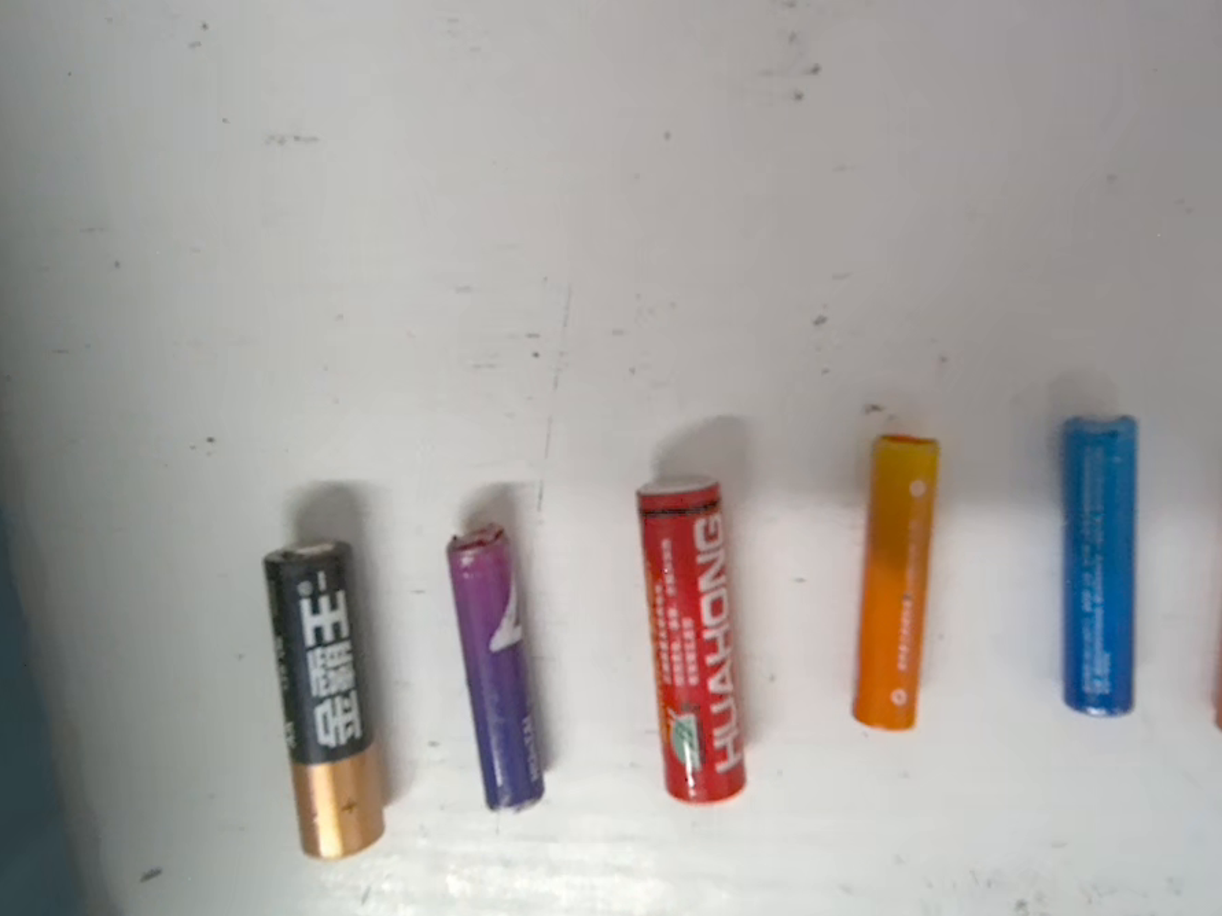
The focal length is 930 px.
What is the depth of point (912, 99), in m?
0.138
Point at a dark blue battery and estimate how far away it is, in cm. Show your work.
Location: (1093, 437)
Opposite edges: (1099, 418), (1099, 714)
Size in pixels = 714 - 418 = 296 px
Actual size: about 4.2 cm
Distance = focal length * actual size / size in pixels = 930 * 4.2 / 296 = 13.2 cm
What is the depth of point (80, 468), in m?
0.157
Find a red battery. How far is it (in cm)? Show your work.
Location: (680, 506)
Opposite edges: (678, 481), (709, 801)
Size in pixels = sqrt((709 - 678)^2 + (801 - 481)^2) = 321 px
Actual size: about 4.7 cm
Distance = focal length * actual size / size in pixels = 930 * 4.7 / 321 = 13.6 cm
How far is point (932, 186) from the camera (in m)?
0.139
